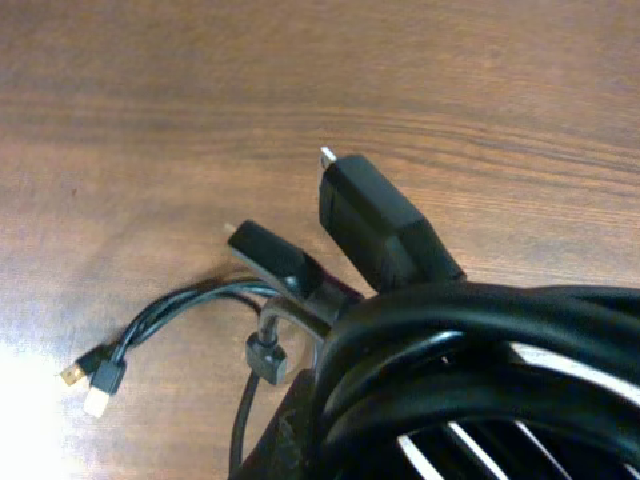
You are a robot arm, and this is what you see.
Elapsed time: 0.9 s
Under 70 centimeters from the camera, the surface at column 220, row 343? Yes.
What depth does the camera see the surface at column 232, row 59 at? Estimated at 30.4 centimeters.
Does the surface at column 79, row 24 lie beyond 10 centimeters of the camera? Yes.
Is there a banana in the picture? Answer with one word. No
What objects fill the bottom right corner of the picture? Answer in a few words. Thick black cables
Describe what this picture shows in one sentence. Several black cables, some with metal-tipped connectors, are bunched together over a brown wood-grain surface.
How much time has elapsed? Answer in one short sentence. The elapsed time is 0.9 s.
What's the camera's distance to the desk located at column 114, row 107? The depth is 30.1 centimeters.
